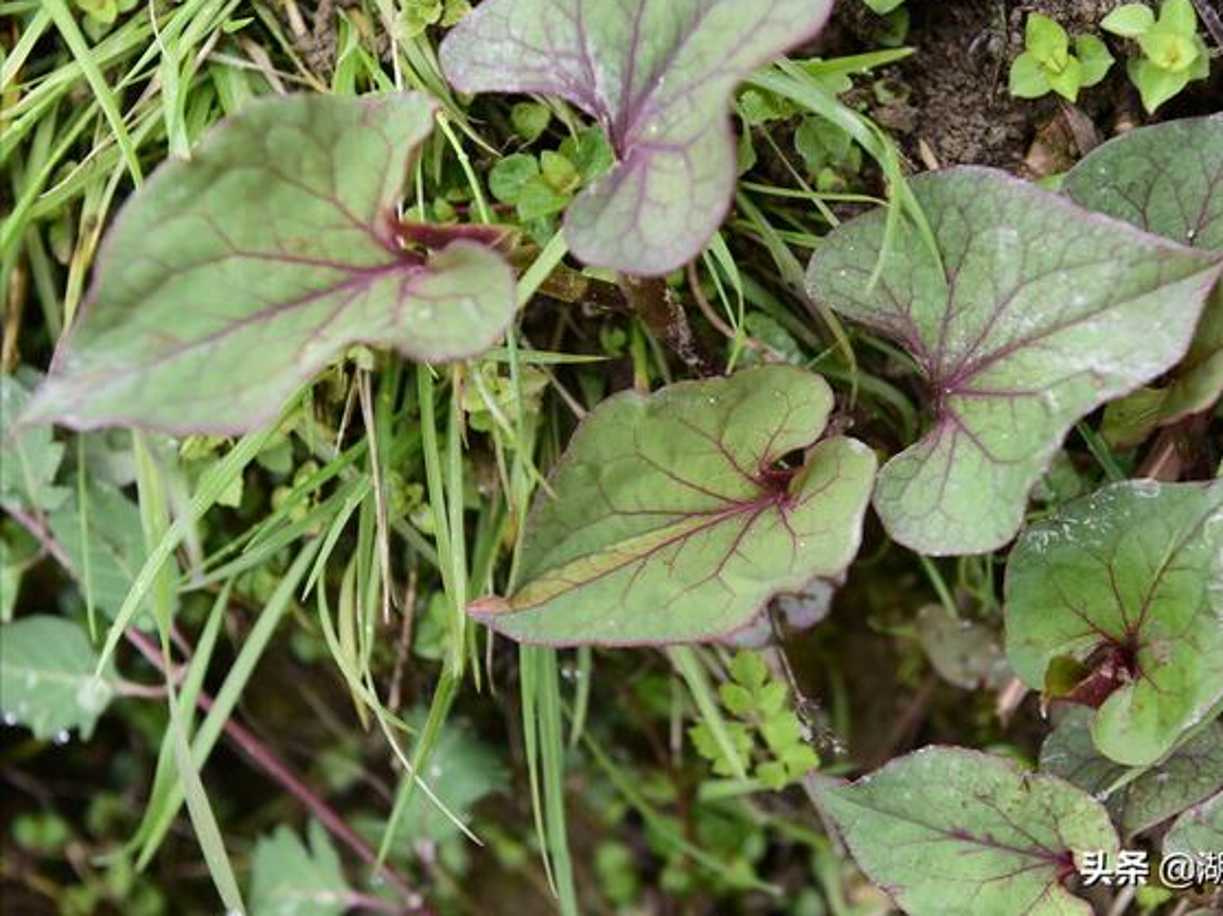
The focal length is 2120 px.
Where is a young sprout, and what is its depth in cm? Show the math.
Position in the image: (1057, 62)
Opposite edges: (1009, 71), (1112, 58)
Apparent span = √((1112 − 1009)² + (71 − 58)²) = 104 px
Real span ≈ 1.5 cm
Depth = focal length × real span ÷ apparent span = 2120 × 1.5 ÷ 104 = 30.6 cm
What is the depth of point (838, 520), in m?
0.292
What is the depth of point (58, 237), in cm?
34.3
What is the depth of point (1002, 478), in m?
0.286
